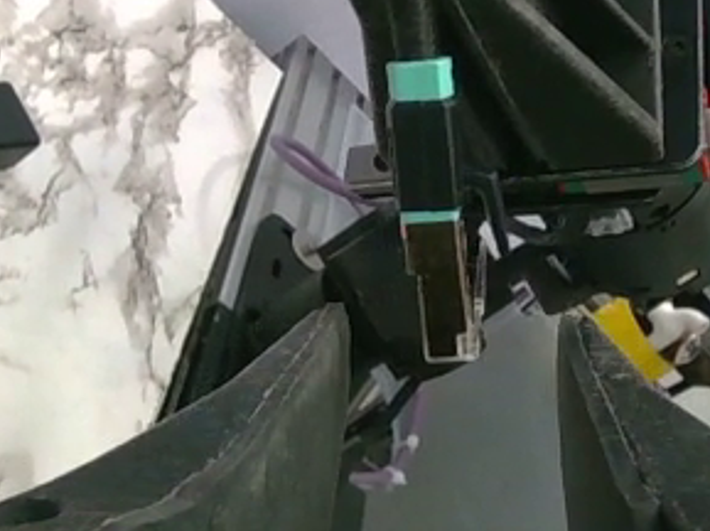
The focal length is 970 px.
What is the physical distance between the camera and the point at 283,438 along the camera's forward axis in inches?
4.05

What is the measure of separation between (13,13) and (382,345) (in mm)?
266

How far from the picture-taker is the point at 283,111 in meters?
0.701

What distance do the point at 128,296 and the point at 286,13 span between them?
1.083 ft

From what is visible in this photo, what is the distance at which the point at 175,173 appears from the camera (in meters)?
0.576

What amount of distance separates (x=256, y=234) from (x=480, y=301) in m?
0.460

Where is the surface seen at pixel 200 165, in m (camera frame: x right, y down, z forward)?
(-0.092, -0.061, 0.599)

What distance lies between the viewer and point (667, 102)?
17.5cm

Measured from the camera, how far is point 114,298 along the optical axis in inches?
19.44

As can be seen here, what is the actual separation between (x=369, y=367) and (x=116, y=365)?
4.83 inches

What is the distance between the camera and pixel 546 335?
34.63 inches

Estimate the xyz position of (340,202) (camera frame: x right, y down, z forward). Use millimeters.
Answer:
(-9, -46, 702)

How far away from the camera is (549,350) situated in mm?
869

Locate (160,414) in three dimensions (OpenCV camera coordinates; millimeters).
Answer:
(-91, 71, 482)

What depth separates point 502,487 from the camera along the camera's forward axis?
27.12 inches

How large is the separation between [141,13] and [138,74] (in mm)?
56

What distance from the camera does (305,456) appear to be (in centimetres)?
11.5
